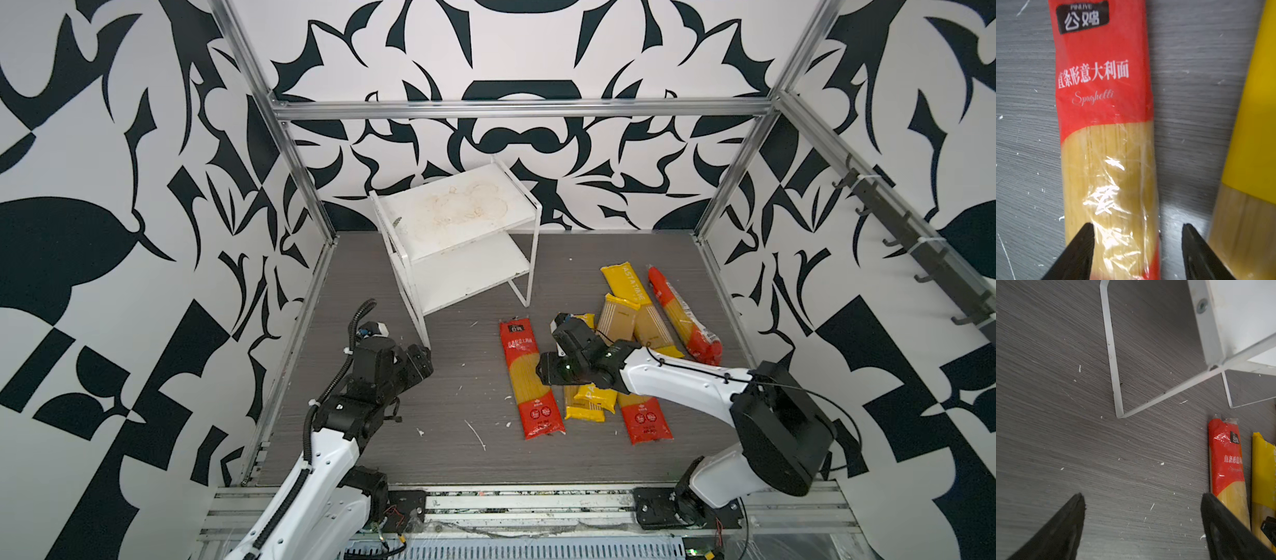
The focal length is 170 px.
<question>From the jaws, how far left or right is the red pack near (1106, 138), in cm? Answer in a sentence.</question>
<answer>The arm's lateral step to align the jaws with the red pack near (1106, 138) is 2.1 cm left.</answer>
